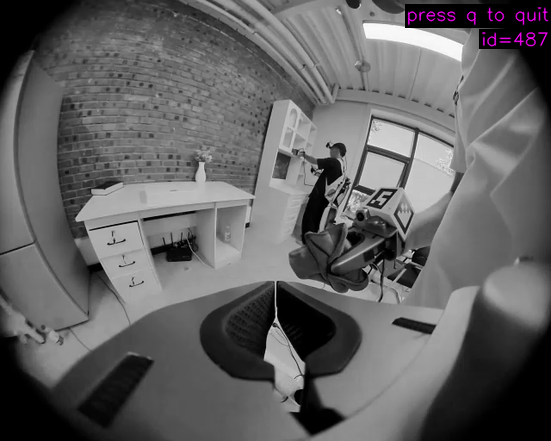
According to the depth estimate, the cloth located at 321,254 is 0.2 m from the camera.
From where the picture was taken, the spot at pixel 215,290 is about 1.0 m away.
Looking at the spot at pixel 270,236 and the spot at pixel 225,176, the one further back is the spot at pixel 270,236.
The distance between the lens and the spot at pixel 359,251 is 0.2 m.
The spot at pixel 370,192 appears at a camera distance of 2.4 m.
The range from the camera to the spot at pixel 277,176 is 2.2 m.
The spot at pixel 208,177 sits 1.4 m from the camera.
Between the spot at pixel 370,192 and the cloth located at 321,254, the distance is 3.0 m.
